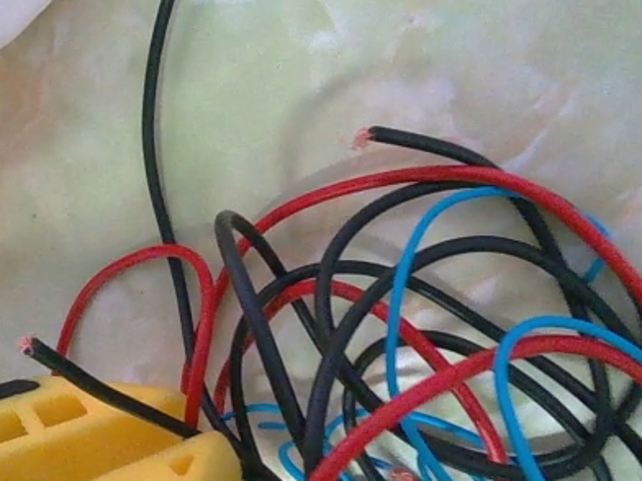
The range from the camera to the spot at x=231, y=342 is 0.17 m.
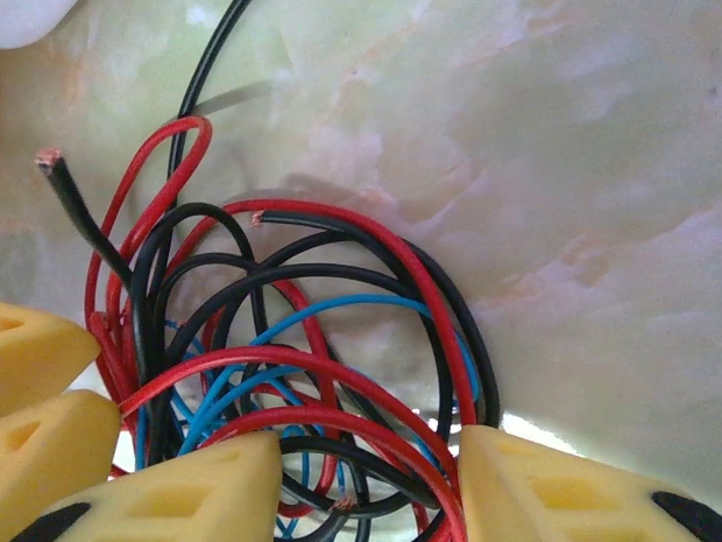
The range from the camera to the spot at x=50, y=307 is 0.19 m.
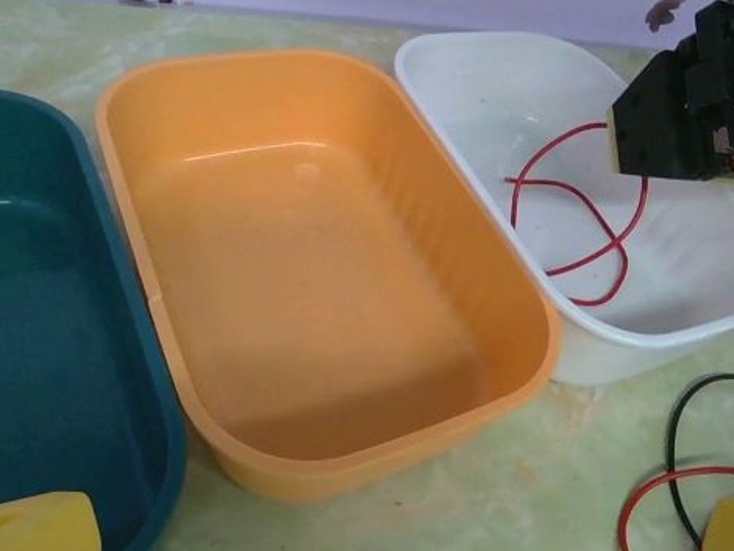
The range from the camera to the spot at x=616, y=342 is 0.27 m.
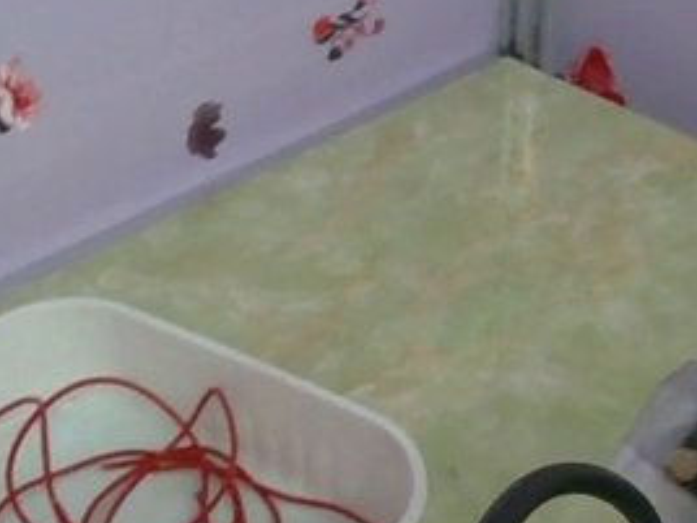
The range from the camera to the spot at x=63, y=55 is 0.65 m.
